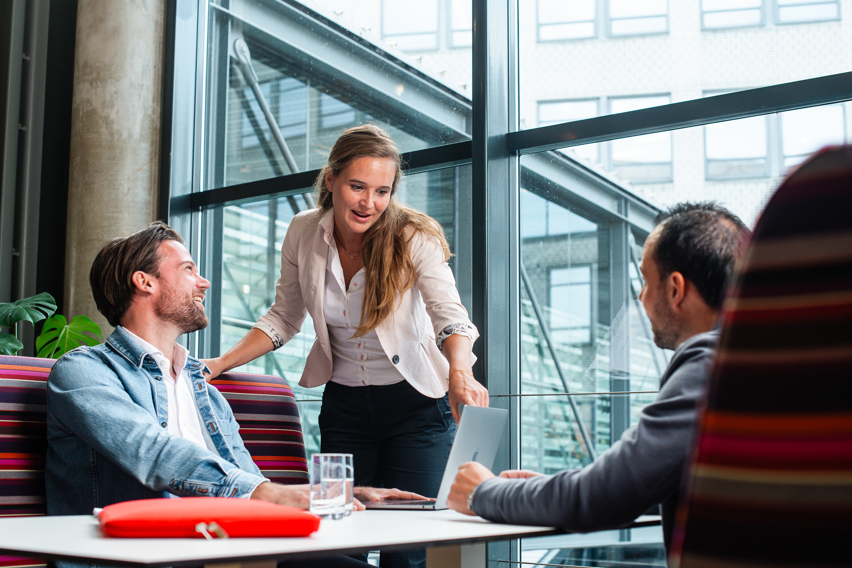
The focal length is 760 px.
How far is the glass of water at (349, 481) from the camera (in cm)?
123.1
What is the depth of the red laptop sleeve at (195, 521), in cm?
92.7
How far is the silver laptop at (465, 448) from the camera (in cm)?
142.1
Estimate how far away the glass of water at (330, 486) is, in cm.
120.2
